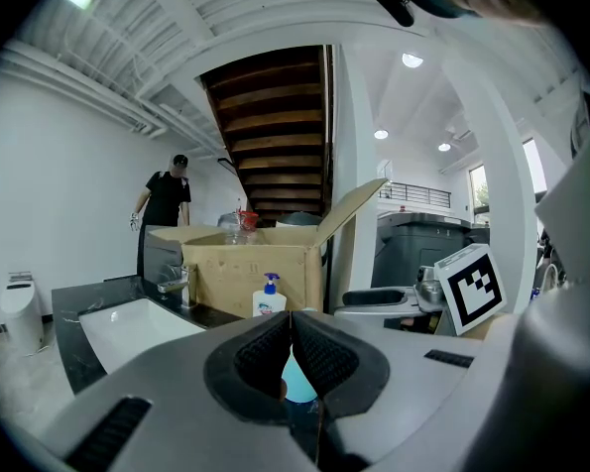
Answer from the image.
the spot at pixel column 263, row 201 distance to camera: 270 cm
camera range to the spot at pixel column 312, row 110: 137 cm
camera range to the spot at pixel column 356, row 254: 61 cm
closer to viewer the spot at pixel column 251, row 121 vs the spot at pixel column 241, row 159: the spot at pixel column 251, row 121
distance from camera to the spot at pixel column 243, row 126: 150 cm
